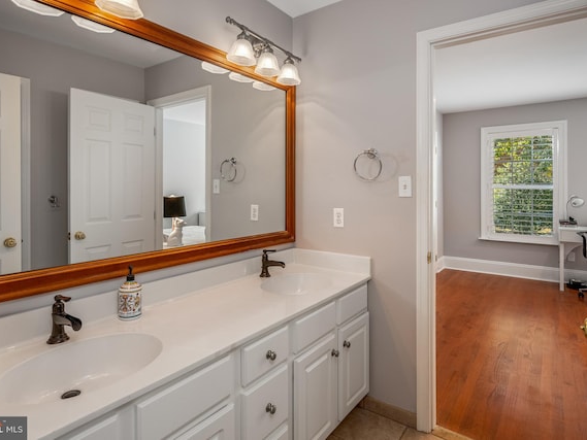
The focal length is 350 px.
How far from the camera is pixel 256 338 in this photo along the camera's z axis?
1249 mm

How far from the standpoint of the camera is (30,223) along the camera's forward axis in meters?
1.18

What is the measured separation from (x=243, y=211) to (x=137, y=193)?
2.27ft

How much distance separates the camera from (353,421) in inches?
77.6

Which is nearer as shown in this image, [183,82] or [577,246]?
[183,82]

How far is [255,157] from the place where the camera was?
7.05 ft

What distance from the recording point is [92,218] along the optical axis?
52.8 inches

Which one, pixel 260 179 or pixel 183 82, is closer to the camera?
pixel 183 82

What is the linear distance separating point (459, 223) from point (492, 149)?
122cm

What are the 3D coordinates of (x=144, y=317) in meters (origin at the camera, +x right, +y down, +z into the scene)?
(-0.58, 0.38, 1.35)

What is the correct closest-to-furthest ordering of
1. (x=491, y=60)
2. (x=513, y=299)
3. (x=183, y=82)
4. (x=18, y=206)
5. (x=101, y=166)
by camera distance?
(x=18, y=206) → (x=101, y=166) → (x=183, y=82) → (x=491, y=60) → (x=513, y=299)

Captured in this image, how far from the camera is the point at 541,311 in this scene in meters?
3.85

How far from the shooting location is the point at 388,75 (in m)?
1.96

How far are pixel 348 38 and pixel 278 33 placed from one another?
1.46ft

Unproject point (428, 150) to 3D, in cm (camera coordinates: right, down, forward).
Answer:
(70, -36, 184)

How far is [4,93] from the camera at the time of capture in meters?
1.10

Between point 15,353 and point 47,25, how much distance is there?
1091 millimetres

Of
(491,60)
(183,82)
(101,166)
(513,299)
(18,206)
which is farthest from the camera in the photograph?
(513,299)

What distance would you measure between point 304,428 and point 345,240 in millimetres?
1044

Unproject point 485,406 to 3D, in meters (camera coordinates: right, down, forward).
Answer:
(1.16, 1.13, 2.15)

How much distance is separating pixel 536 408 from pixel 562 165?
404 centimetres

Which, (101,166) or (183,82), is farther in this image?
(183,82)

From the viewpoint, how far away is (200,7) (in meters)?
1.69
